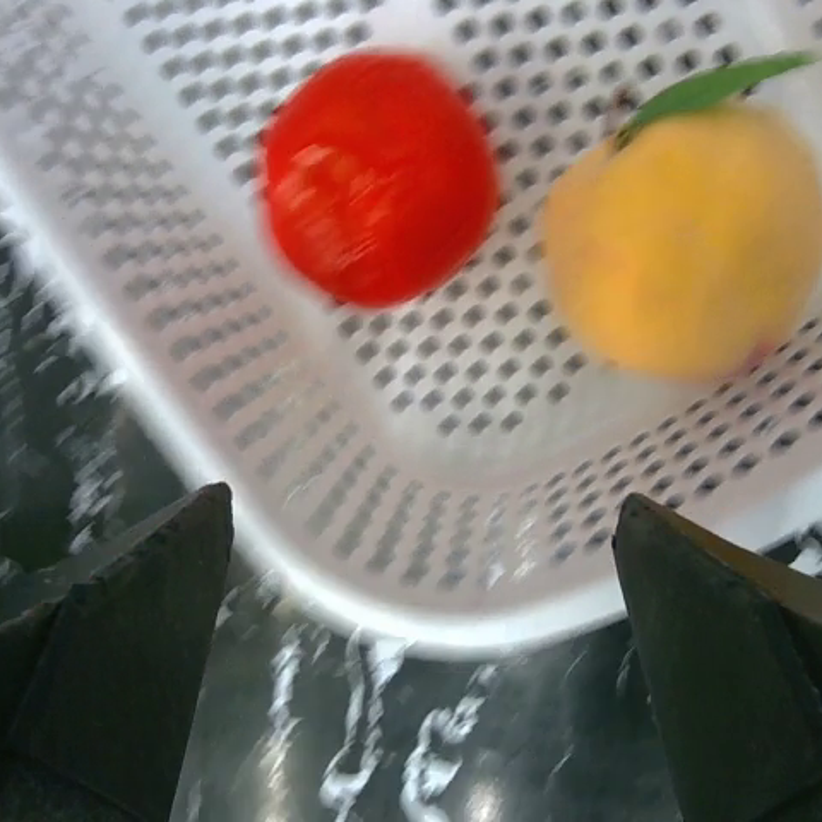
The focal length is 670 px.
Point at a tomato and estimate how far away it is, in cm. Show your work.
Location: (379, 177)
Edge pixels: (292, 96), (462, 266)
Size in pixels = sqrt((462 - 292)**2 + (266 - 96)**2) = 240 px
True size ~ 6.9 cm
Distance = focal length * true size / size in pixels = 670 * 6.9 / 240 = 19.3 cm
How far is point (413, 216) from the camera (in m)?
0.190
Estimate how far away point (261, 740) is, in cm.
32.2
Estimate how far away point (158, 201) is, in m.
0.233
